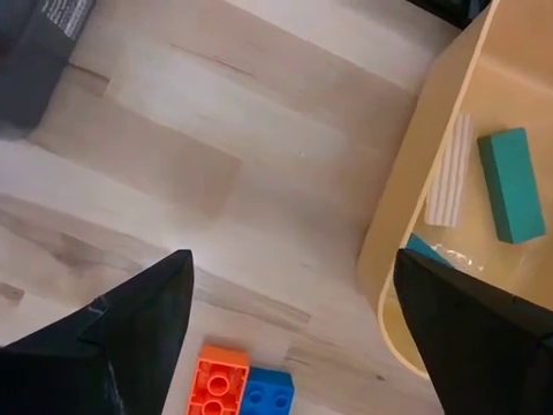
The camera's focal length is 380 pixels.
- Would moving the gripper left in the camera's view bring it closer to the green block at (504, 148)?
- no
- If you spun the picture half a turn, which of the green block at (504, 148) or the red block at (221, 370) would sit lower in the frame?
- the green block
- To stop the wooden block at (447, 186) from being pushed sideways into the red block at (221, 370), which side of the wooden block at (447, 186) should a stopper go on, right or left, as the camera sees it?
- left
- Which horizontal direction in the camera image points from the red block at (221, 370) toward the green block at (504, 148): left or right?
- right
